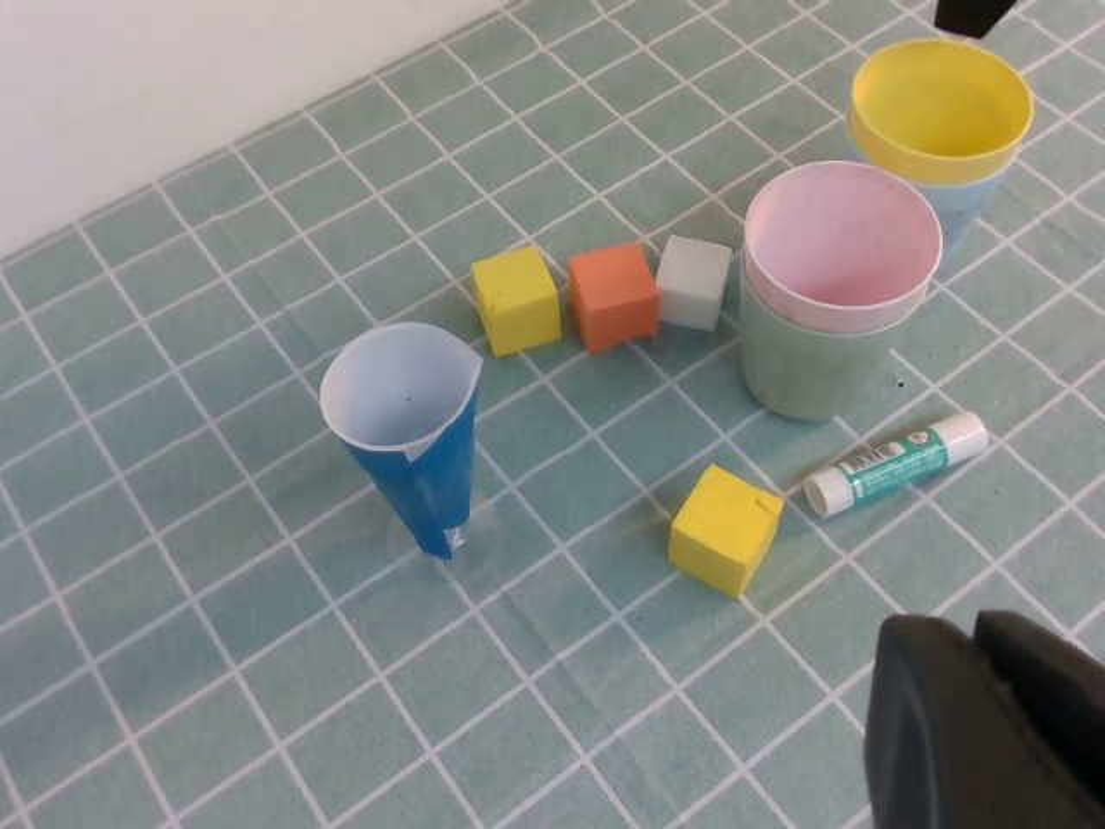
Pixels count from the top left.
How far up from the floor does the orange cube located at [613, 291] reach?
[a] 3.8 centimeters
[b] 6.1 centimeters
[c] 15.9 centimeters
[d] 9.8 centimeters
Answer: a
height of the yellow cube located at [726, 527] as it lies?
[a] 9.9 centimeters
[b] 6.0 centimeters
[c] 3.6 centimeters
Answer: c
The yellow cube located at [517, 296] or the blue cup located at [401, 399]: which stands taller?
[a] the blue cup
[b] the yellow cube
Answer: a
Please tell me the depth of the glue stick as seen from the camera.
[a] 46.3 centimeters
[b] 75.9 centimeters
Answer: a
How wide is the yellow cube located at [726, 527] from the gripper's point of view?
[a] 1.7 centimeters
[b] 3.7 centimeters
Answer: b
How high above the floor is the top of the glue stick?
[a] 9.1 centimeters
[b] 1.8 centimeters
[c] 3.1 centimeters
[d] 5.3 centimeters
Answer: b
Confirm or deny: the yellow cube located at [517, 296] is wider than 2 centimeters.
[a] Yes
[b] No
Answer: a
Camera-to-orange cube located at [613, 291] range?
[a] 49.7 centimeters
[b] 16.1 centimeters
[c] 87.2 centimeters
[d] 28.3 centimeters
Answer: a
